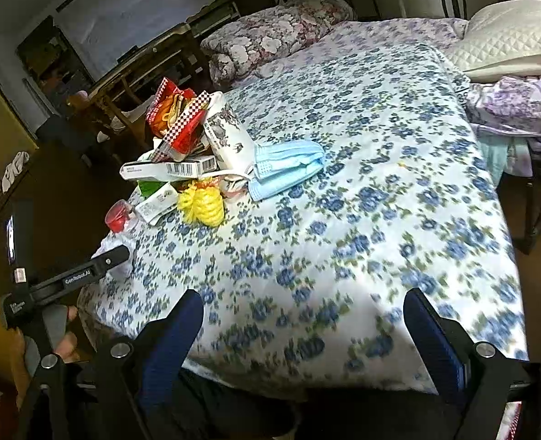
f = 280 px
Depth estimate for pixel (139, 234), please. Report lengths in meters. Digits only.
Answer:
0.345
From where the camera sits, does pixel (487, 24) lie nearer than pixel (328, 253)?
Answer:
No.
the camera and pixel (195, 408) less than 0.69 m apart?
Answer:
Yes.
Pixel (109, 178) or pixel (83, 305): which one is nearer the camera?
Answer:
pixel (83, 305)
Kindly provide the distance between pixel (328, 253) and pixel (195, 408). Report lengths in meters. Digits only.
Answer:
0.266
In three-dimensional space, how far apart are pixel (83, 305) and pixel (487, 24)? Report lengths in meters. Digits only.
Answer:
1.020
